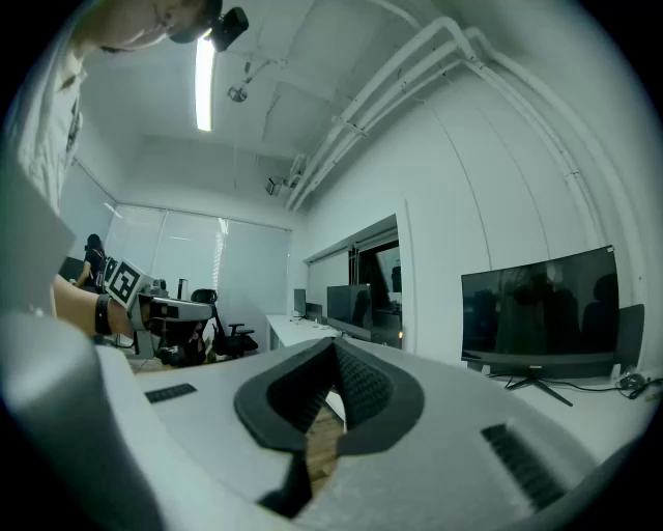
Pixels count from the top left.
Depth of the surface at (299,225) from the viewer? Approximately 3.180 m.
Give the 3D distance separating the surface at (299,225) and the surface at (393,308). Approximately 2.512 m.
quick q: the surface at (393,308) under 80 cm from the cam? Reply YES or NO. NO.
